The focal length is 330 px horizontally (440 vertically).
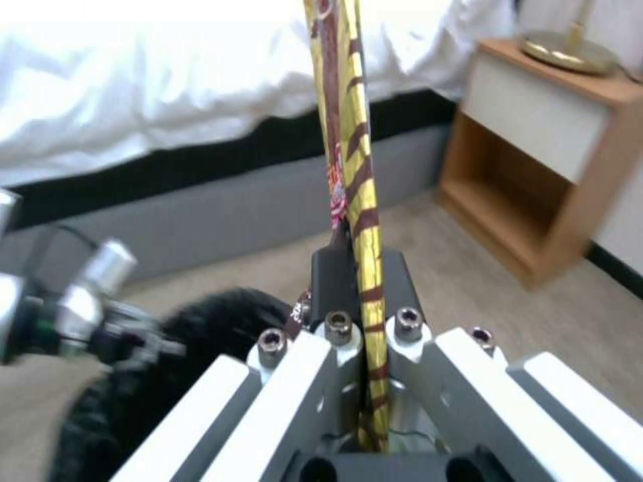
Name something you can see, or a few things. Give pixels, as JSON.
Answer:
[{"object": "striped wrapper", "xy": [351, 167]}]

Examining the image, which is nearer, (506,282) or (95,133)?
(95,133)

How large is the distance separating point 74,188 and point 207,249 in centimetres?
30.7

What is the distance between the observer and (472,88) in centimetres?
100.3

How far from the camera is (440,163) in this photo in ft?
4.066

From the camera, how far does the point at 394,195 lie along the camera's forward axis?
3.827 ft

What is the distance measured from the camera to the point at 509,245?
39.54 inches

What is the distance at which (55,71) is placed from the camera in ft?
1.798

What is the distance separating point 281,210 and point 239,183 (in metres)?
0.140

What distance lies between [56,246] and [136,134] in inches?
10.68

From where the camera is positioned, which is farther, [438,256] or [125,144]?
[438,256]

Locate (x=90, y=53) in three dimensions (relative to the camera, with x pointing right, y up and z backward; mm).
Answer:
(-401, 247, -560)

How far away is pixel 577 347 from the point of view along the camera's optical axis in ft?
2.830

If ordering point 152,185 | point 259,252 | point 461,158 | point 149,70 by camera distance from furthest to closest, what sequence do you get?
1. point 461,158
2. point 259,252
3. point 152,185
4. point 149,70

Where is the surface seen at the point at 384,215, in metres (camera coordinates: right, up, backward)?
(0.217, 0.075, -1.147)

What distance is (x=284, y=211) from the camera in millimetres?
938

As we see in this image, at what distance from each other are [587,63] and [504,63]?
185 mm

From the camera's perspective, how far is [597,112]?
0.754 metres
